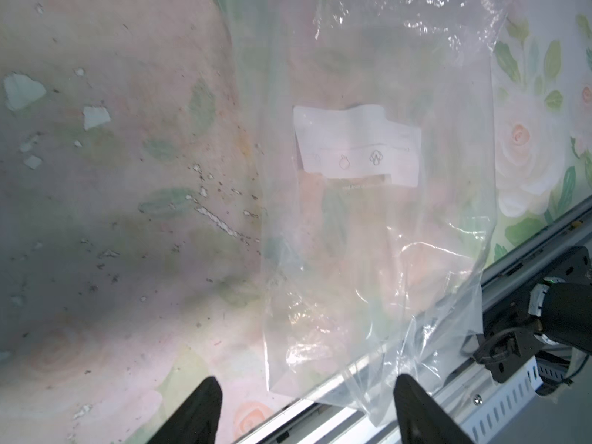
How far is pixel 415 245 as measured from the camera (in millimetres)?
227

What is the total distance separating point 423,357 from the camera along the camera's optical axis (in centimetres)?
22.6

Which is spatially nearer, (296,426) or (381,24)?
(296,426)

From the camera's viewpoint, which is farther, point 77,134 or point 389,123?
point 389,123

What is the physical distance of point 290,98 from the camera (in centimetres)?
19.8

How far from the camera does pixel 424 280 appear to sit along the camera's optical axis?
0.753 ft

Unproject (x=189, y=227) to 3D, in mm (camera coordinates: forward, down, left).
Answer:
(173, 4, 72)

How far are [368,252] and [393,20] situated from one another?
19.4 centimetres

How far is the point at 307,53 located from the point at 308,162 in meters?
0.080

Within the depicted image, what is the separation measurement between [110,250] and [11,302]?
0.053 metres

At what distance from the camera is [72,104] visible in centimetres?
15.8

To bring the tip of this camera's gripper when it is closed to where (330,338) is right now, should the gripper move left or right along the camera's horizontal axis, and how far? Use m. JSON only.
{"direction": "right", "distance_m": 0.024}

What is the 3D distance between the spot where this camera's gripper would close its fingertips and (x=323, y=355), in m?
0.118

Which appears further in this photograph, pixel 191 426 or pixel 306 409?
pixel 306 409

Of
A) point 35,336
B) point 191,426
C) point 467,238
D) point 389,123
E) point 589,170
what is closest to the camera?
point 191,426

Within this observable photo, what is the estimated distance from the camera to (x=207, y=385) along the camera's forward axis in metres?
0.087

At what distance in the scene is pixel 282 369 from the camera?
188 mm

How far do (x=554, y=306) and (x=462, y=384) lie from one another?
118mm

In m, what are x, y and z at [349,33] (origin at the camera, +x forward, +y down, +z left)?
(0.214, -0.145, -0.045)

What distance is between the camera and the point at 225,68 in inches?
7.27

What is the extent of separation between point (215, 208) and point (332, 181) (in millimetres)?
93

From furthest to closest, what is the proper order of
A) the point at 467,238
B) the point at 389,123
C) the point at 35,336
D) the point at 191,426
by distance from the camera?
1. the point at 467,238
2. the point at 389,123
3. the point at 35,336
4. the point at 191,426

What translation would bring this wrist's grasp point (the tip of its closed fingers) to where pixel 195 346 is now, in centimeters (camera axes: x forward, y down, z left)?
(7.9, 2.4, 7.3)

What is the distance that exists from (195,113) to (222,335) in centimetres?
14.6

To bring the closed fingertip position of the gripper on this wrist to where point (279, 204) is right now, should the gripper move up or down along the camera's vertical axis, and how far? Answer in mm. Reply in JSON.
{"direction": "up", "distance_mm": 68}

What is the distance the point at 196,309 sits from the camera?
0.566 feet

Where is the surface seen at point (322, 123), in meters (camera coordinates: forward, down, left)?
(0.204, -0.073, -0.022)
